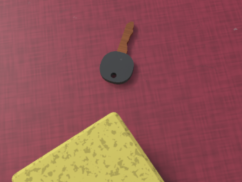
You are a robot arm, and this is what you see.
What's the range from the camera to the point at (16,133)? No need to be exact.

Its depth is about 21 cm.

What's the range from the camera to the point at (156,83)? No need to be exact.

Its depth is about 22 cm.

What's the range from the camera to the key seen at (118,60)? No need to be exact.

Its depth is about 22 cm.

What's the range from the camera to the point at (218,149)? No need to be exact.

Its depth is about 20 cm.

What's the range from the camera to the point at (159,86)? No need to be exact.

Its depth is about 22 cm.

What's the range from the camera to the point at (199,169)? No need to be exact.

Its depth is about 19 cm.

